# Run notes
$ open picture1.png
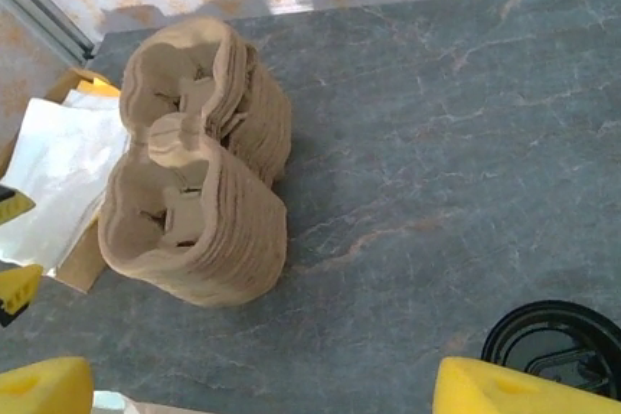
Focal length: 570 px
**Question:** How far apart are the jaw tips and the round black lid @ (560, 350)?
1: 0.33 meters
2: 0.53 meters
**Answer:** 1: 0.33 meters

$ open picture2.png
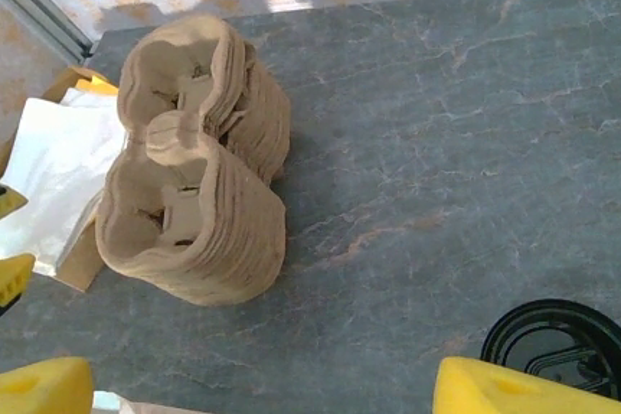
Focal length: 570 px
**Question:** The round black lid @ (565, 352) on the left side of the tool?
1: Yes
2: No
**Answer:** 2: No

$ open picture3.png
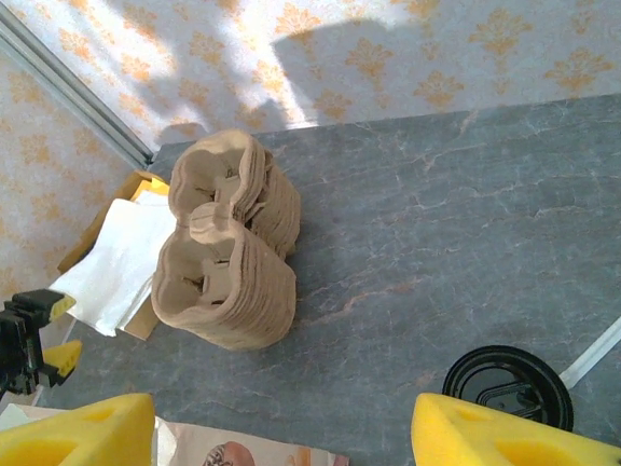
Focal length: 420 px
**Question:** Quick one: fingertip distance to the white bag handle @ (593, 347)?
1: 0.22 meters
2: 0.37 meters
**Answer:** 2: 0.37 meters

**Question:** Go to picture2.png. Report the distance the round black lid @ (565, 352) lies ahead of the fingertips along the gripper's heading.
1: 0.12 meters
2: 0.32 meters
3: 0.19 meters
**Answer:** 3: 0.19 meters

